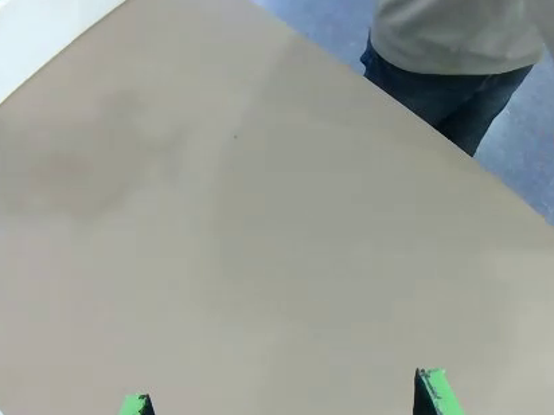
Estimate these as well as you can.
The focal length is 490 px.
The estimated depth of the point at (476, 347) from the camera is 481 millimeters.
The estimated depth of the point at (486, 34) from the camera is 598 millimeters.
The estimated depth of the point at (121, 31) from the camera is 652 millimeters.
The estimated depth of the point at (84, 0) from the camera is 605 millimeters.
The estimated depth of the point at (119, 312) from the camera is 493 millimeters.
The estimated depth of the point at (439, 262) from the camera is 518 millimeters.
